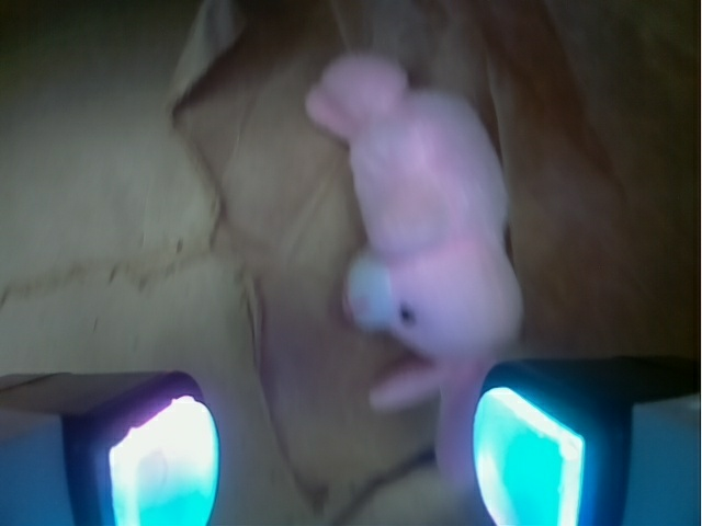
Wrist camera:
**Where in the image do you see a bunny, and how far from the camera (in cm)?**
x=433, y=236, 8 centimeters

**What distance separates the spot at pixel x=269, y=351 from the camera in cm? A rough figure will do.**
11

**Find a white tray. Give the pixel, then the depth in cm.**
Not in view.

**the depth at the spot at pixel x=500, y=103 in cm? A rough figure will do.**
9

